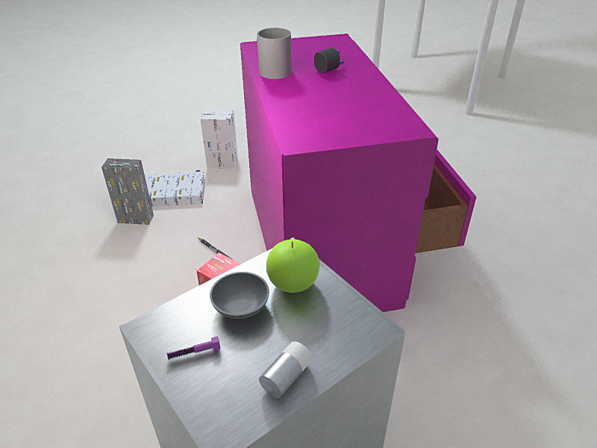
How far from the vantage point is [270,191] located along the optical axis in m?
1.03

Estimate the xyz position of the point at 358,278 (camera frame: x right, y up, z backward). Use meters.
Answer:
(0.120, -0.110, -1.034)

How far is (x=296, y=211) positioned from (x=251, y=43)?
514 mm

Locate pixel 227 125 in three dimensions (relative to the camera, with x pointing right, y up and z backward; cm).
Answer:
(-20.1, 27.9, -147.0)

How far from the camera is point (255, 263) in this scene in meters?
0.78

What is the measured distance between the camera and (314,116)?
918mm

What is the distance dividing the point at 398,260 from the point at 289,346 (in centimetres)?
46.3

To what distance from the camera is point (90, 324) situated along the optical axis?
43.13 inches

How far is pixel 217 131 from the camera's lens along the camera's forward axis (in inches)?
58.38

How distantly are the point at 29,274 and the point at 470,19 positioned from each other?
2377 mm

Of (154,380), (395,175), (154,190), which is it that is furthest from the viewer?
(154,190)

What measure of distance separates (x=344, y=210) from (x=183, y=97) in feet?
4.05

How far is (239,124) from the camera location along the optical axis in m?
1.78

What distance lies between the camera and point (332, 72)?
42.06 inches

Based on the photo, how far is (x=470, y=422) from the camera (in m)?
0.92

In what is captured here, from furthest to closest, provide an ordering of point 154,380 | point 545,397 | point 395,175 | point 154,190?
point 154,190 > point 545,397 > point 395,175 > point 154,380

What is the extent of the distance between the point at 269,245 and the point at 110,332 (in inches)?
15.20

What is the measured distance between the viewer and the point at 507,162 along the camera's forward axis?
5.190ft

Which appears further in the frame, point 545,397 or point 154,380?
point 545,397

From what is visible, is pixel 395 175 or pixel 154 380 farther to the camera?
pixel 395 175

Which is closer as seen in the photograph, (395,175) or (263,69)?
(395,175)

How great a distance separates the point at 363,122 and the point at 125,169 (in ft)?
2.08

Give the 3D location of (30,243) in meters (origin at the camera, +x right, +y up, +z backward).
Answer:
(-0.673, -0.048, -1.300)
